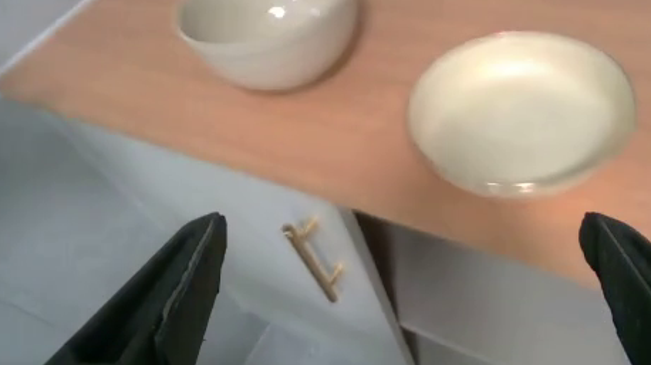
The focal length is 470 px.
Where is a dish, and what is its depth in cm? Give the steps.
Position in the image: (519, 110)
Opposite edges: (407, 115), (636, 115)
Size in the image = 636 − 407 = 229 px
Actual size ≈ 14.3 cm
Distance from the camera = focal length × actual size ÷ size in the image = 470 × 14.3 ÷ 229 = 29.3 cm
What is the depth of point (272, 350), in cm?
111.3
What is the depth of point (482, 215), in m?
0.276
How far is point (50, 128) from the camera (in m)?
0.568
